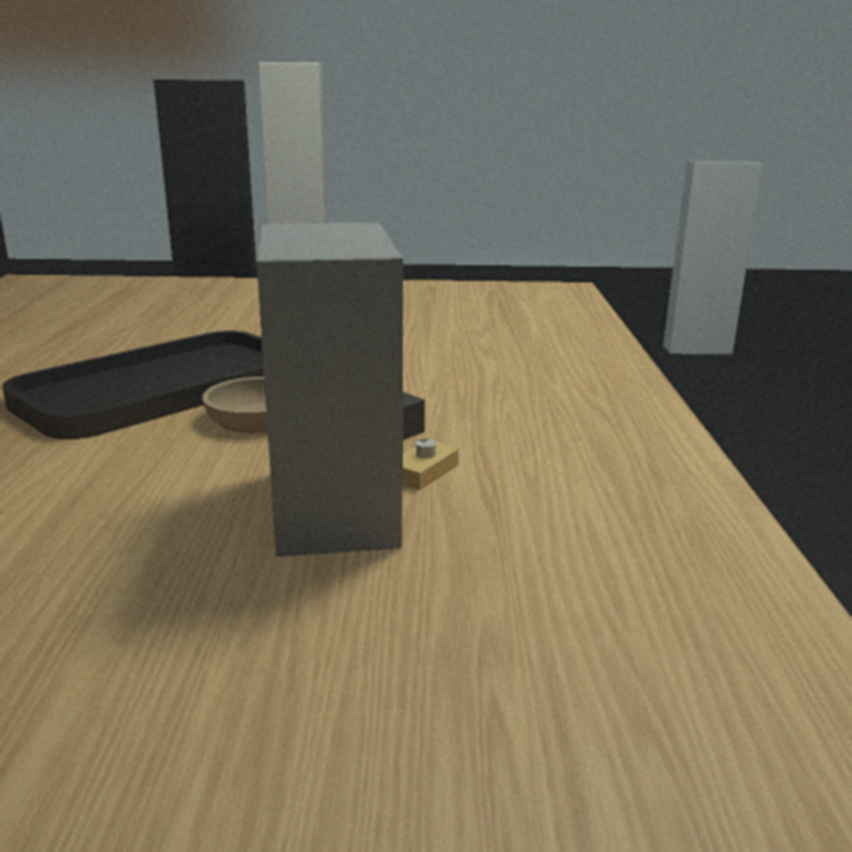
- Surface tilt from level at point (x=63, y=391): 0°
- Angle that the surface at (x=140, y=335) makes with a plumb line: 90°
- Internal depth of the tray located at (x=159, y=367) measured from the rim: 1.6cm
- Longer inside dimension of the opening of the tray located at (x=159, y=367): 27.7cm
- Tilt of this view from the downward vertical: 67°
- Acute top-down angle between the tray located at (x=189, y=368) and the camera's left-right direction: 46°
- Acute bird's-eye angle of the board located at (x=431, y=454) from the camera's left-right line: 56°
